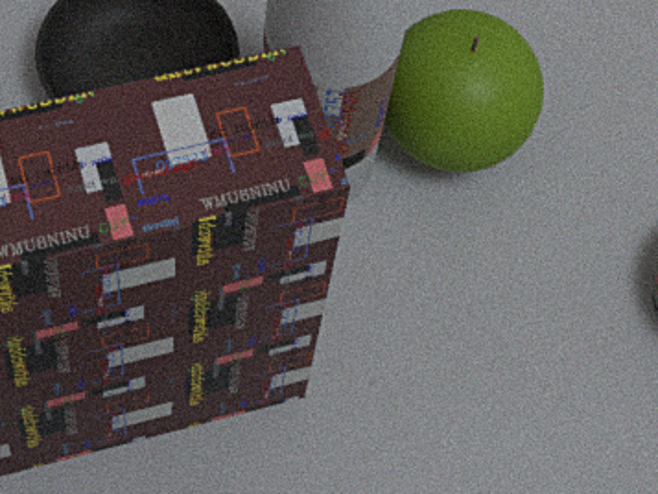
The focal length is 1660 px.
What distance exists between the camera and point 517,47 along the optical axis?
775 millimetres

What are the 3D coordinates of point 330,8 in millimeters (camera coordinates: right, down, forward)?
(1, -95, 662)

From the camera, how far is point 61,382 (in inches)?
25.79

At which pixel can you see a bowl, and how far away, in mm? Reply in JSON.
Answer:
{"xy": [129, 32], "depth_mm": 833}

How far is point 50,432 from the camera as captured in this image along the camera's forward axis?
27.56 inches

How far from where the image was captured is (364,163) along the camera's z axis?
77.7 centimetres

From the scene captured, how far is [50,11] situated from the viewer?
81.2 centimetres

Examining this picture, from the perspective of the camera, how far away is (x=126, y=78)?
2.694ft

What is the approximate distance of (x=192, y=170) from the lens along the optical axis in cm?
57.3

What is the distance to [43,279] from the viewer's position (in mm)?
567
